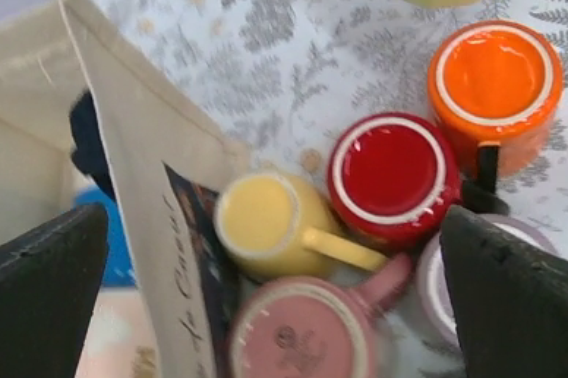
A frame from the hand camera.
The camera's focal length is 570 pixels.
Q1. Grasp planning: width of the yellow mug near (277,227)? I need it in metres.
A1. 0.066 m.

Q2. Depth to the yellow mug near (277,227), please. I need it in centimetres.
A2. 35.0 cm.

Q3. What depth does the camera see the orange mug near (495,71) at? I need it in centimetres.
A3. 36.2 cm.

